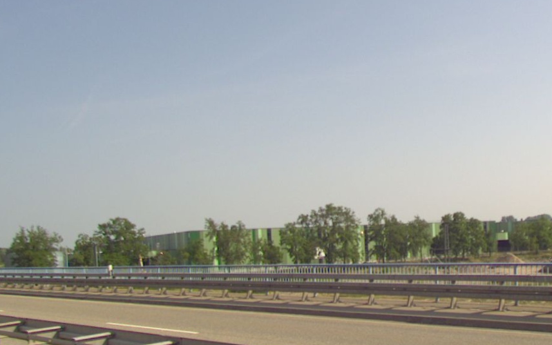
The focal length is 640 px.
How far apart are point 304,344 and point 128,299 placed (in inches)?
581

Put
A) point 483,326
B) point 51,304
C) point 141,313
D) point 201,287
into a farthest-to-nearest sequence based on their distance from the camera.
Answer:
point 51,304, point 201,287, point 141,313, point 483,326

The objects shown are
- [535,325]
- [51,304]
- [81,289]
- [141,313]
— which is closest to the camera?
[535,325]

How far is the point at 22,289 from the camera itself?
3540cm

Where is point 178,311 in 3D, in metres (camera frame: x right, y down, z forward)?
(-3.01, 4.22, 20.12)

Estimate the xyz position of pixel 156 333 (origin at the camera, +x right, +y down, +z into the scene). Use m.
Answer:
(-2.65, 3.51, 14.49)

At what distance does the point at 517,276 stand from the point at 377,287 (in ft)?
13.0

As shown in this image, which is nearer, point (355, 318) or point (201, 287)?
point (355, 318)

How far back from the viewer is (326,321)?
51.0 ft

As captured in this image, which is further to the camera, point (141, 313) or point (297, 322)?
point (141, 313)

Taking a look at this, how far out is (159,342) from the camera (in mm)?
13034

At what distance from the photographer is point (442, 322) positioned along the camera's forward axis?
1420cm

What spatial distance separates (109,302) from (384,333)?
52.0 ft

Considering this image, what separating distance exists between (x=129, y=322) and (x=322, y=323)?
5.30 meters

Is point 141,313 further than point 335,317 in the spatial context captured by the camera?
Yes

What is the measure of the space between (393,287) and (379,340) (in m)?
4.50

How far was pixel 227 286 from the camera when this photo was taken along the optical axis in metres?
21.4

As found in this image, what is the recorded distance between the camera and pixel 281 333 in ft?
44.7

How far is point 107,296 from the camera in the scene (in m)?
26.9

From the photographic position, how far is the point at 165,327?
15721 millimetres

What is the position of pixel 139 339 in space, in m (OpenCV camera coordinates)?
(-2.86, 3.42, 13.68)

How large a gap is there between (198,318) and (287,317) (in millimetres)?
2591

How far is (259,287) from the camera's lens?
66.2 ft
